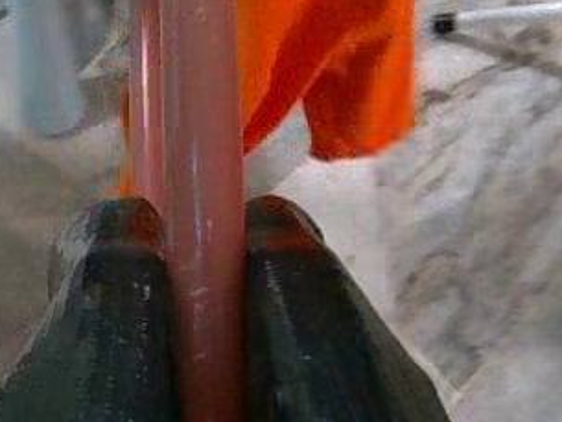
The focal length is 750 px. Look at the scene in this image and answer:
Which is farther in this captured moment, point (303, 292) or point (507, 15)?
point (507, 15)

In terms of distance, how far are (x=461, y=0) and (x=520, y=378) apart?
51.6cm

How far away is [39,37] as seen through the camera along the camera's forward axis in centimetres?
77.4

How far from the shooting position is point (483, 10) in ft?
3.477

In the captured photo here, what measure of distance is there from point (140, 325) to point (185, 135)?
21 millimetres

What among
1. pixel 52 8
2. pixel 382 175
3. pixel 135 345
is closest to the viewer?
pixel 135 345

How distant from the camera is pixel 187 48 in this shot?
79 mm

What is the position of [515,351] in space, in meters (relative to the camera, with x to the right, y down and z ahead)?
(0.248, 0.151, 0.849)

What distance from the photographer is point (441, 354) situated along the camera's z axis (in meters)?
0.833

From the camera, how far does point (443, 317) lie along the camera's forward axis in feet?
2.796

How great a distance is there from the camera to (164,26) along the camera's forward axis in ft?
0.267

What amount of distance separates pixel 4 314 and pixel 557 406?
1.945ft

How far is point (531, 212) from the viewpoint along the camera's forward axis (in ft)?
3.046

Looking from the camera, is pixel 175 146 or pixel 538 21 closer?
pixel 175 146

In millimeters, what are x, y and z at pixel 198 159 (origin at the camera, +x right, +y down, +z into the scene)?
(-9, -5, 75)

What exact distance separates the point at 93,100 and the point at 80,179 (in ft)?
0.368

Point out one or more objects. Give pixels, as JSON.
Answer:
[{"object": "hanger", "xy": [183, 50]}]

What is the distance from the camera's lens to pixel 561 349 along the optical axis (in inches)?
33.84
